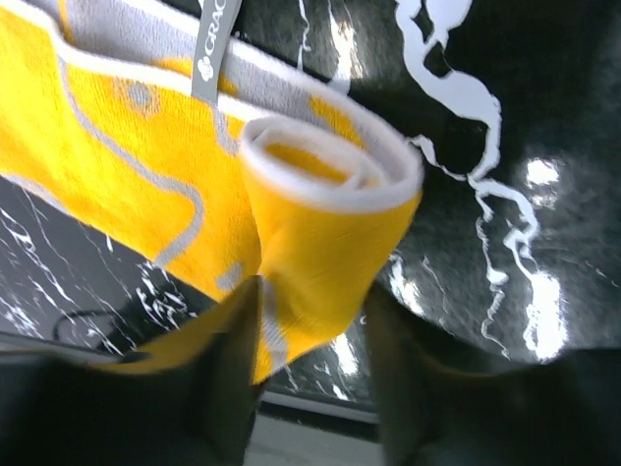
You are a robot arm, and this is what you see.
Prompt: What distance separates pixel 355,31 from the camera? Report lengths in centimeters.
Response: 11.9 cm

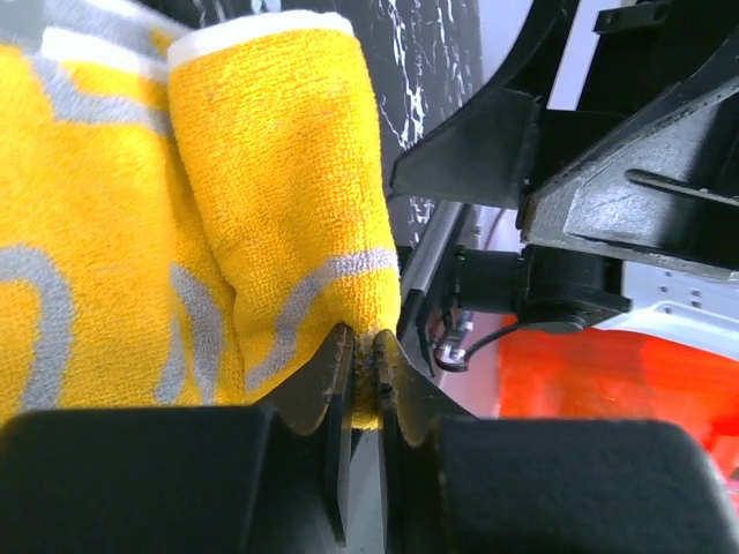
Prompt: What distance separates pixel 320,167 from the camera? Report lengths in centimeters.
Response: 13.4 cm

